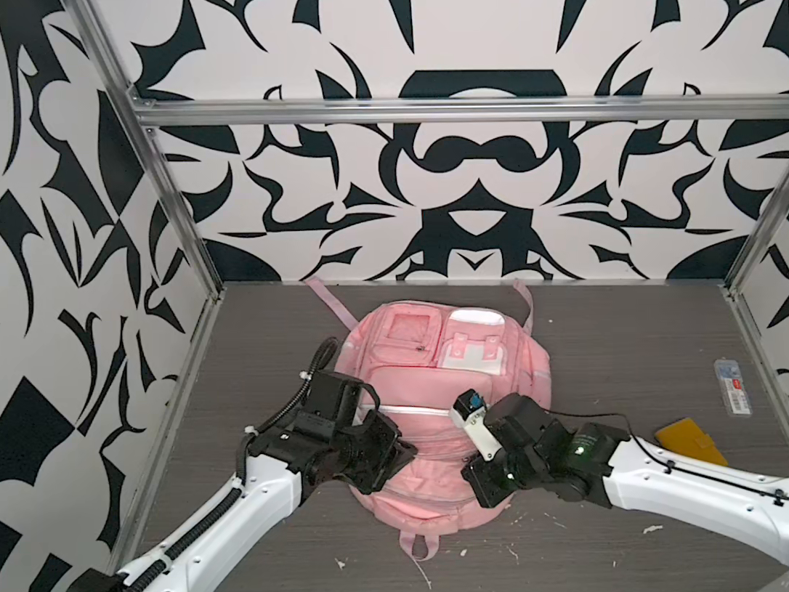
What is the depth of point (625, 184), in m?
1.108
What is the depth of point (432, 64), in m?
0.920
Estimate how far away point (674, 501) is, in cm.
53.0
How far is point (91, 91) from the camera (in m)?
0.891
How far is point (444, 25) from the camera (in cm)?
87.5
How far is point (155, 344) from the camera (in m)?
1.022
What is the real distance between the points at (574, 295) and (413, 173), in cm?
46.6
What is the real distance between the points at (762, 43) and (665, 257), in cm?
46.0
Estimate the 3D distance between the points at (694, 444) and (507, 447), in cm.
48.4
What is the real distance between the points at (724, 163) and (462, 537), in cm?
85.3
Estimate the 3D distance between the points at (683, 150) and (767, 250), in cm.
32.6
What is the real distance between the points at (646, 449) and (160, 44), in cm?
95.4
